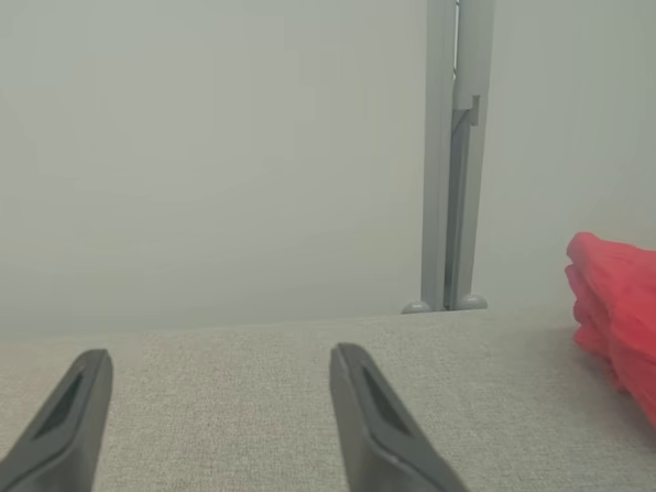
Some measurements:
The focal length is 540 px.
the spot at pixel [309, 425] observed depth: 33 centimeters
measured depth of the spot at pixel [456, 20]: 69 centimeters
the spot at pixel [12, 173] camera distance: 67 centimeters
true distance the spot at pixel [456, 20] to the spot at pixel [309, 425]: 53 centimeters
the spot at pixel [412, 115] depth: 71 centimeters
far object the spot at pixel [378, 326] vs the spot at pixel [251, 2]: the spot at pixel [251, 2]
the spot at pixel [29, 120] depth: 66 centimeters
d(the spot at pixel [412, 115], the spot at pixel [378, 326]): 33 centimeters
